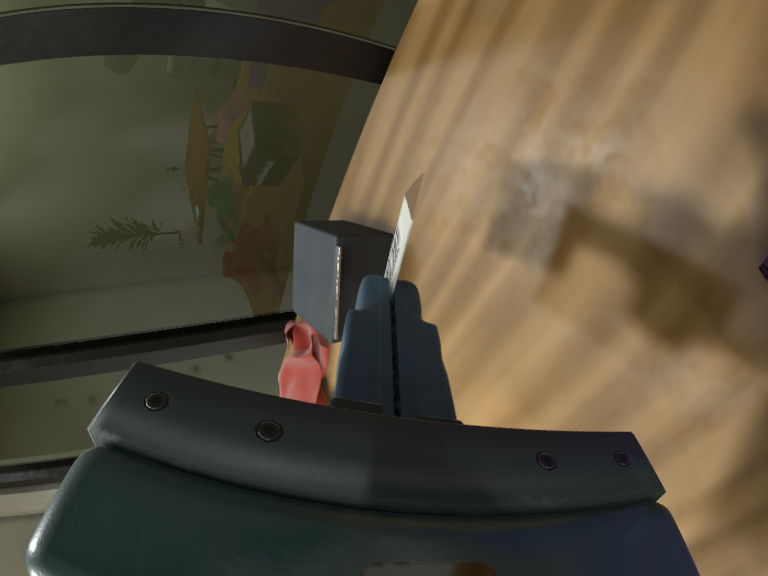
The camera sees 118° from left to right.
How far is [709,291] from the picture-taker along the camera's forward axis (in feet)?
0.545

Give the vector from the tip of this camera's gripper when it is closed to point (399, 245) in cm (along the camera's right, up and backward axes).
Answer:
(0.5, 2.1, 1.2)

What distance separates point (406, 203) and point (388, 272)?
31 millimetres

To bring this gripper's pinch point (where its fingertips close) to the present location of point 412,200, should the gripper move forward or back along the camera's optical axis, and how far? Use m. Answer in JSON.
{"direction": "forward", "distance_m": 0.054}

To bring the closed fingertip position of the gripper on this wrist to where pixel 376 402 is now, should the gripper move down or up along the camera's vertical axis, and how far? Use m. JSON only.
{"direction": "down", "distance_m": 0.022}

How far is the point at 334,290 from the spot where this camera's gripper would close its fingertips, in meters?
0.234

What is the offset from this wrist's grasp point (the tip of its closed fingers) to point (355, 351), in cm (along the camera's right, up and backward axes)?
(-0.9, -1.3, 5.2)

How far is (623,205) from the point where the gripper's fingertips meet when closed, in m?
0.178

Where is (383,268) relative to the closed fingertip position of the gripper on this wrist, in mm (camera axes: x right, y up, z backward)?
(-1, 26, -261)

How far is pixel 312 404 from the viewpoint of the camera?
6.4 cm

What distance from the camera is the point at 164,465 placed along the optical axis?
0.046 meters

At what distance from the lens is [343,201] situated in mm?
493

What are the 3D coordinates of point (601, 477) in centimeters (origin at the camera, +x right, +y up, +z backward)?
(4.3, -3.7, -5.8)

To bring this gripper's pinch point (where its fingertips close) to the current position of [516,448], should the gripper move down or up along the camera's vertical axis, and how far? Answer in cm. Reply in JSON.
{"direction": "down", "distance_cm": 2.6}

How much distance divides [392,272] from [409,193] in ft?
0.163

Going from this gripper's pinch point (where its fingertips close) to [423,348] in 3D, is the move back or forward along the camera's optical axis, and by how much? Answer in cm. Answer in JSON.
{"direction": "back", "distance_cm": 4.4}

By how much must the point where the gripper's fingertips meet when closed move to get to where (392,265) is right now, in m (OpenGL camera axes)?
(0.003, 0.014, 0.003)

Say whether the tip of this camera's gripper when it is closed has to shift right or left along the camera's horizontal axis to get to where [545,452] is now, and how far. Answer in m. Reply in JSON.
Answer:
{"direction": "right", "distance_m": 0.030}

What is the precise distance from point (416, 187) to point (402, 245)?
8.6 centimetres

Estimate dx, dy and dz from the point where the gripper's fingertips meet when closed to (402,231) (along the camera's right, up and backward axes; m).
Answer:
(0.006, 0.026, 0.013)
